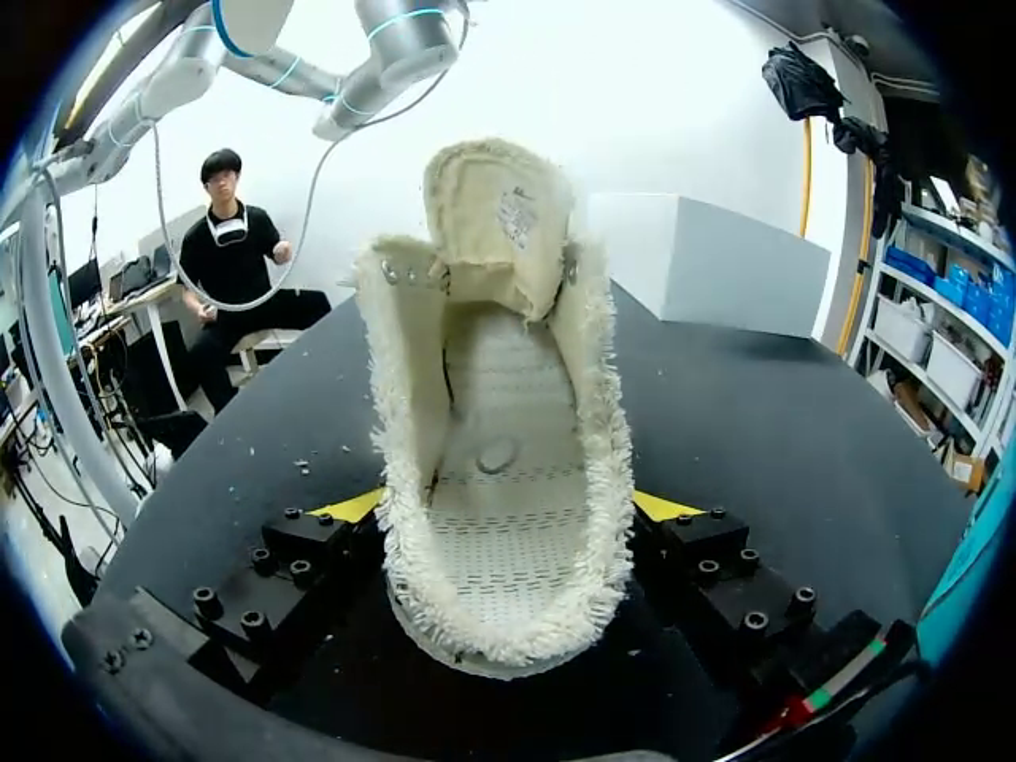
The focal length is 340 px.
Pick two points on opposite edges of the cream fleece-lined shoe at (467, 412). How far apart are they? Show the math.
Real size ≈ 7.1 cm
Edges: (382, 420), (619, 398)
Size in the image = √((619 − 382)² + (420 − 398)²) = 238 px
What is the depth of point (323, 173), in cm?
124.8
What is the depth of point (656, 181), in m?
1.28
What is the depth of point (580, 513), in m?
0.12
